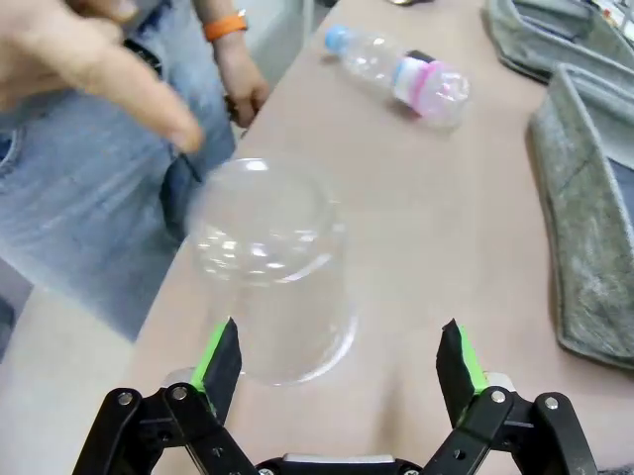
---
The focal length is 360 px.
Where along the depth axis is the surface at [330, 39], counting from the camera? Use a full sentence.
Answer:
The distance between the lens and the surface at [330, 39] is 0.35m.
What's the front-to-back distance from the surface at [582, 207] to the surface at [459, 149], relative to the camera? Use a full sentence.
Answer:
In this image, the surface at [459, 149] is behind the surface at [582, 207] by roughly 0.09m.
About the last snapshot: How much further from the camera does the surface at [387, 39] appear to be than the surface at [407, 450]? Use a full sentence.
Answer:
The extra depth of the surface at [387, 39] over the surface at [407, 450] is 0.14m.
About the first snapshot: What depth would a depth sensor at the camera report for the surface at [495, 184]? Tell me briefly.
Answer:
From the lens, the surface at [495, 184] is about 0.28m away.
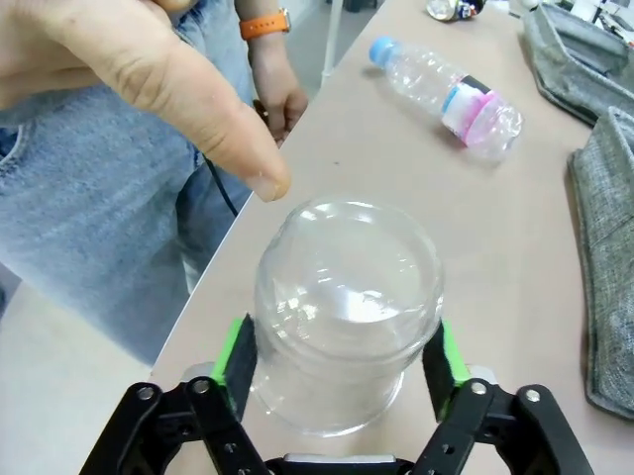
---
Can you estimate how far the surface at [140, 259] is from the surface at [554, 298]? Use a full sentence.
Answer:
The surface at [140, 259] lies at a distance from the surface at [554, 298] of about 0.35m.
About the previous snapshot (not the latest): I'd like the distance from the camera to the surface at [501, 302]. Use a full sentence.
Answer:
The distance from the camera to the surface at [501, 302] is 0.22m.
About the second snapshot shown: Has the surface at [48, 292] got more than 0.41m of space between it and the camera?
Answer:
No
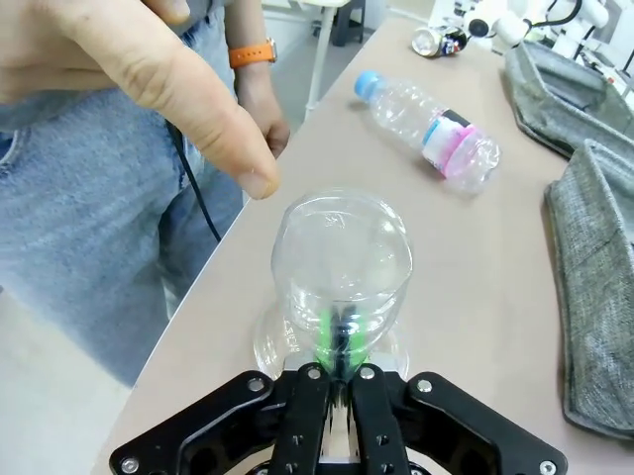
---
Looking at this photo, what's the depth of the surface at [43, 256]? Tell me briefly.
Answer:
The depth of the surface at [43, 256] is 0.21m.
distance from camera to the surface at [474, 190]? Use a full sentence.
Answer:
From the viewpoint of this photo, the surface at [474, 190] is 0.31m away.
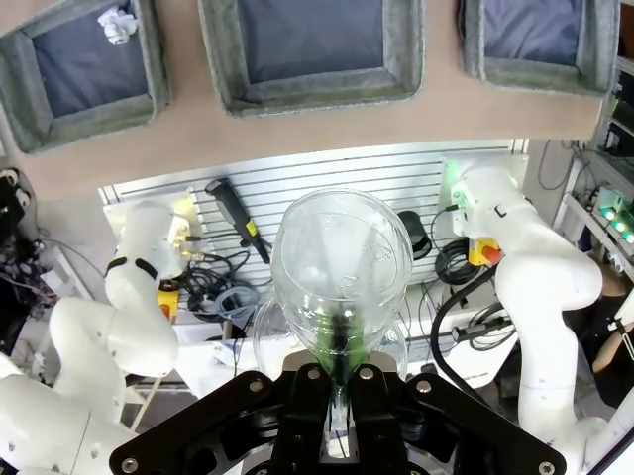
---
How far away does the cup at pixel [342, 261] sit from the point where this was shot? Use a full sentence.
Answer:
Measured from the camera, the cup at pixel [342, 261] is 0.12m away.
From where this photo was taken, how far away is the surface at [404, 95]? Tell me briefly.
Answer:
The surface at [404, 95] is at a depth of 0.47m.
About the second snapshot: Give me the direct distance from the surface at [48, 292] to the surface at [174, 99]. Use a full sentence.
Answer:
Measured point to point, the surface at [48, 292] and the surface at [174, 99] are 0.28m apart.
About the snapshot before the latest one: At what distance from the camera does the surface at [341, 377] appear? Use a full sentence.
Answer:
The distance from the camera to the surface at [341, 377] comes out to 0.11m.
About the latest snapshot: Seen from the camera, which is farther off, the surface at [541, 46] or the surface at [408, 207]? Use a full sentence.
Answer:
Of the surface at [541, 46] and the surface at [408, 207], the camera is farther from the surface at [408, 207].
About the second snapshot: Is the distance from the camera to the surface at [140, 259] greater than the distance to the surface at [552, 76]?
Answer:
No
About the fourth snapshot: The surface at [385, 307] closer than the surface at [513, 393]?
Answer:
Yes
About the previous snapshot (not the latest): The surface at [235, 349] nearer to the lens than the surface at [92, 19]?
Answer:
No
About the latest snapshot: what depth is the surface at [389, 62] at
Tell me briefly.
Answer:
The surface at [389, 62] appears at a camera distance of 0.49m.
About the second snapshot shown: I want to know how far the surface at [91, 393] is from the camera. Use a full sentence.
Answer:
Seen from the camera, the surface at [91, 393] lies at a depth of 0.87m.
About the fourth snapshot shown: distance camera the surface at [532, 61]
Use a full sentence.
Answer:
By my estimate, the surface at [532, 61] is 0.49m from the camera.
